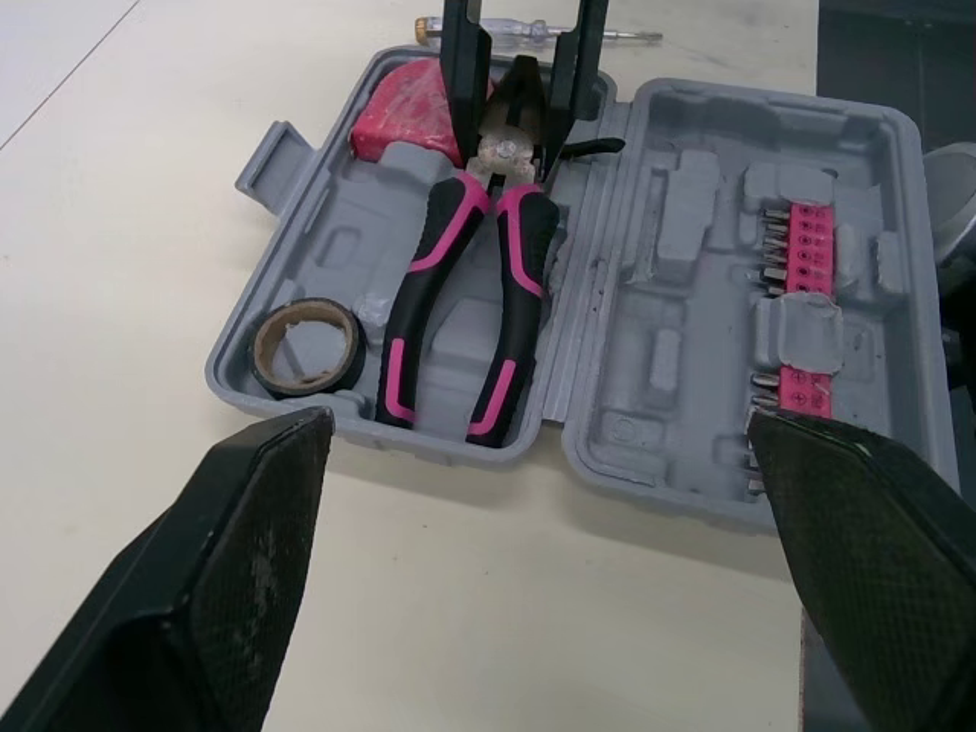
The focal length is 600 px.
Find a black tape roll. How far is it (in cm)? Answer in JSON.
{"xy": [313, 308], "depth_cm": 22.8}
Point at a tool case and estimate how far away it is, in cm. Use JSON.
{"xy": [659, 327], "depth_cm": 22.5}
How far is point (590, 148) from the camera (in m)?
0.246
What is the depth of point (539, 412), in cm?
19.7
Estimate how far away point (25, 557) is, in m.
0.204
